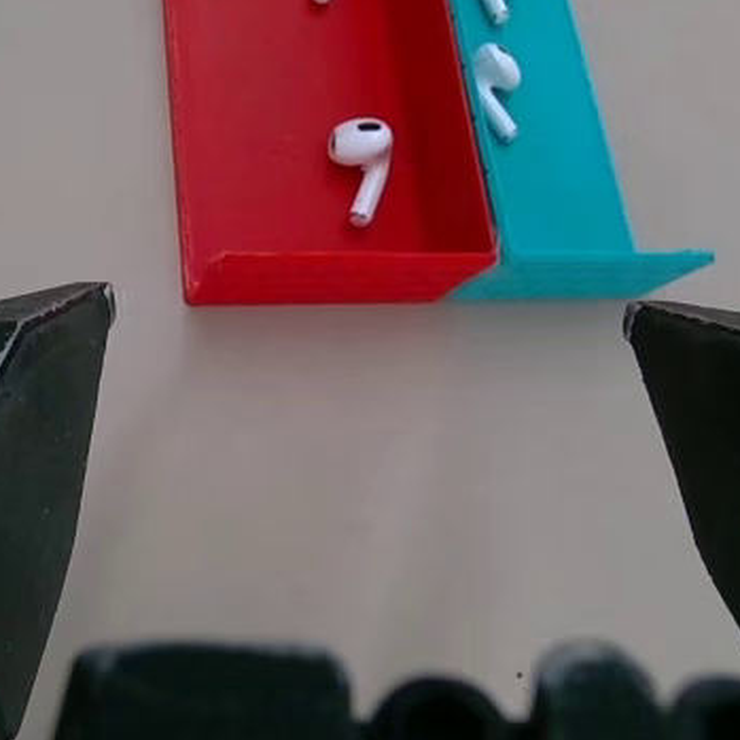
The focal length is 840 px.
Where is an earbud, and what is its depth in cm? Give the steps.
Pixel: (361, 143)
Opposite edges: (360, 119), (360, 225)
Span in the image = 225 - 119 = 106 px
Real span ≈ 3.0 cm
Depth = focal length · real span / span in the image = 840 · 3.0 / 106 = 23.8 cm
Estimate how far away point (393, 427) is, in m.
0.21
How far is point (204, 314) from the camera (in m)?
0.21
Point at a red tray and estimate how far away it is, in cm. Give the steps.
Pixel: (268, 68)
Opposite edges: (168, 44), (451, 23)
Span in the image = √((451 - 168)² + (44 - 23)²) = 284 px
Real span ≈ 7.9 cm
Depth = focal length · real span / span in the image = 840 · 7.9 / 284 = 23.4 cm
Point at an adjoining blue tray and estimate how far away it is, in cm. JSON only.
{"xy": [550, 181], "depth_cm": 26.2}
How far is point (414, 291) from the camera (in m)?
0.22
